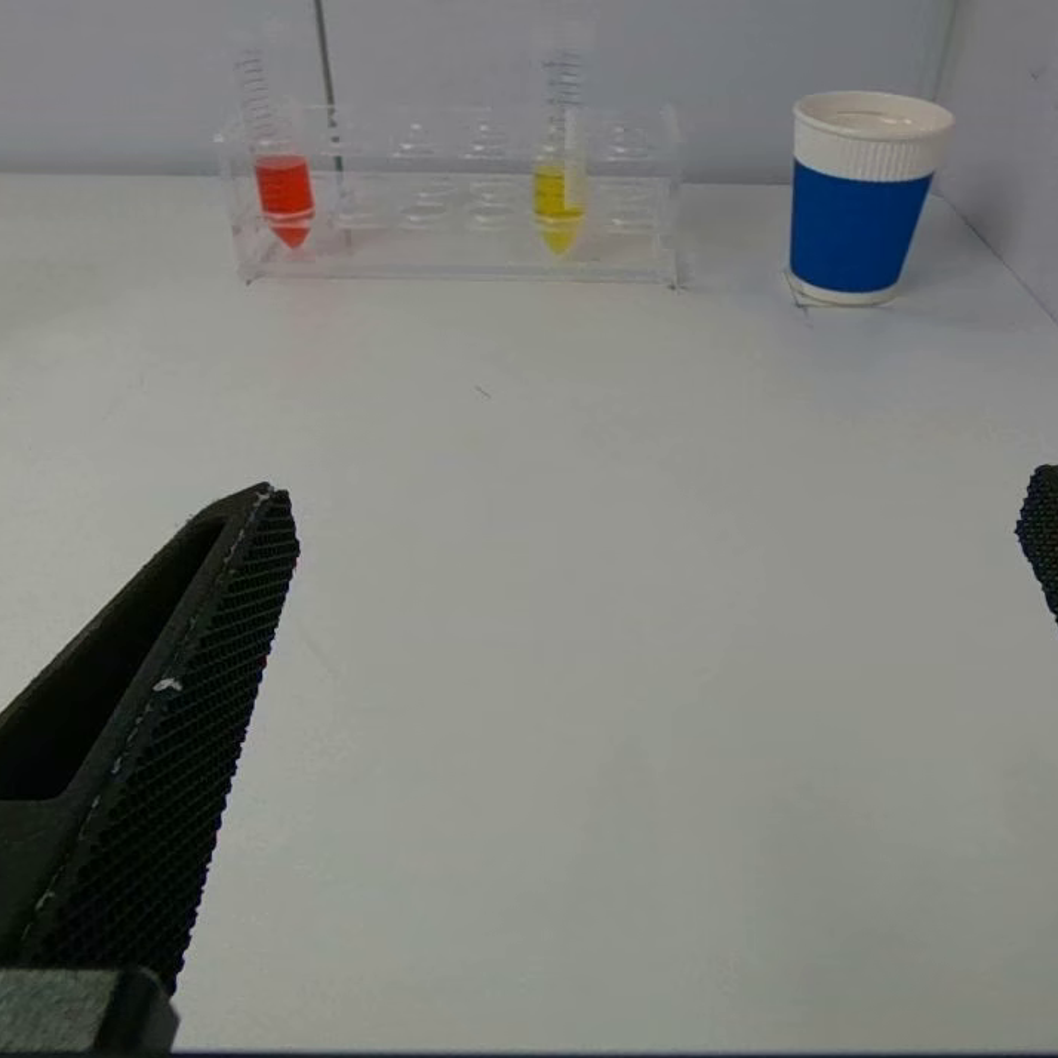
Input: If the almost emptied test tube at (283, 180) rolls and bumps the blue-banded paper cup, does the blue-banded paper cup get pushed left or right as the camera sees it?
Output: right
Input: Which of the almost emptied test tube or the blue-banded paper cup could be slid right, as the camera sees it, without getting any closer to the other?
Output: the blue-banded paper cup
